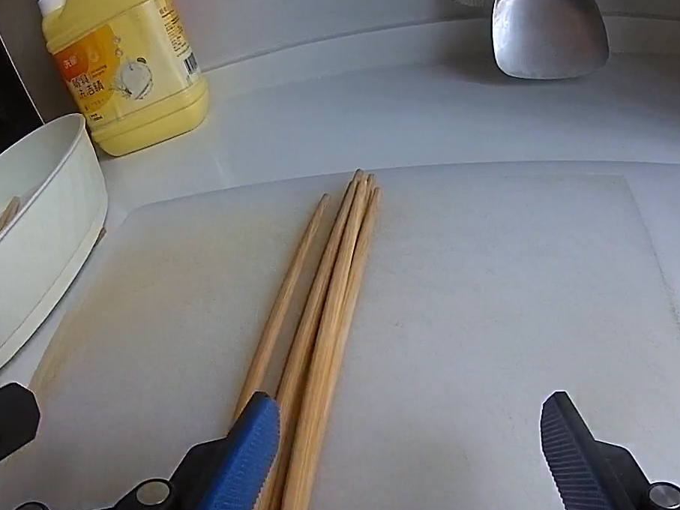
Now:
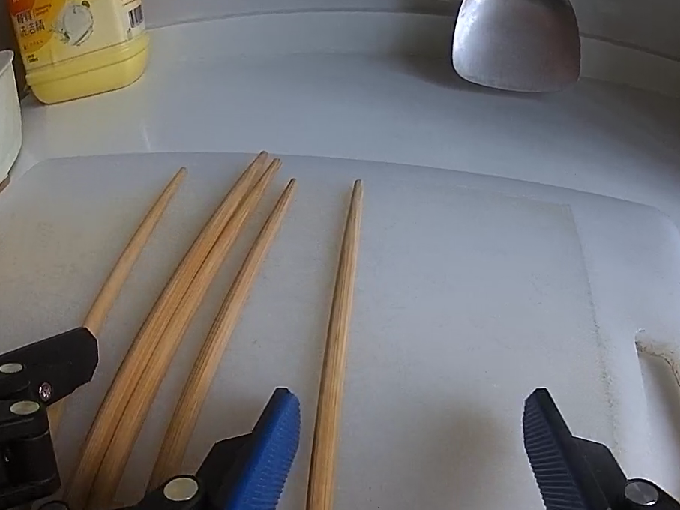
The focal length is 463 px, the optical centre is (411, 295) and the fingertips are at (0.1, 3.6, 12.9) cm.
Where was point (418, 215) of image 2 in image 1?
[499, 206]
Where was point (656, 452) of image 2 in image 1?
out of view
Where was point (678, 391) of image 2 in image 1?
out of view
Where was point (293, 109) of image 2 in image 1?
[363, 127]
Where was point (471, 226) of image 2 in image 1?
[546, 207]
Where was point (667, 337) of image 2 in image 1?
out of view
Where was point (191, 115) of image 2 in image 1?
[270, 146]
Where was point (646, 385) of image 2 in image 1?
out of view
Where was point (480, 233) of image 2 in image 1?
[555, 212]
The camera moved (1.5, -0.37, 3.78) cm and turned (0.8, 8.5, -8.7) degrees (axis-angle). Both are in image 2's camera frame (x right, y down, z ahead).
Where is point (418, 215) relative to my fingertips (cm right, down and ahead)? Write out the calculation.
Match in image 1: (499, 206)
Lens distortion: too large to triangulate
Estimated depth ≈ 19.2 cm
Right of the camera = (x − centre x) × depth ÷ focal length = (418 − 411) × 19.2 ÷ 463 = 0.3 cm
Down from the camera = (y − centre y) × depth ÷ focal length = (215 − 295) × 19.2 ÷ 463 = -3.3 cm
Offset = (right, down, depth) − fingertips = (0.3, -3.3, 19.2) − (0.1, 3.6, 12.9) = (0.2, -6.9, 6.3) cm
Between the fingers? no
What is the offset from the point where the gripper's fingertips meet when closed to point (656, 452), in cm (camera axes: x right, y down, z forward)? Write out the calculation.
Match in image 1: out of view, so can't triangulate
Estimated depth ≈ 12.7 cm
Right of the camera ≈ 7.8 cm
Down from the camera ≈ 5.0 cm
Offset = (right, down, depth) − fingertips = (7.8, 5.0, 12.7) − (0.1, 3.6, 12.9) = (7.7, 1.4, -0.2) cm
Between the fingers? no
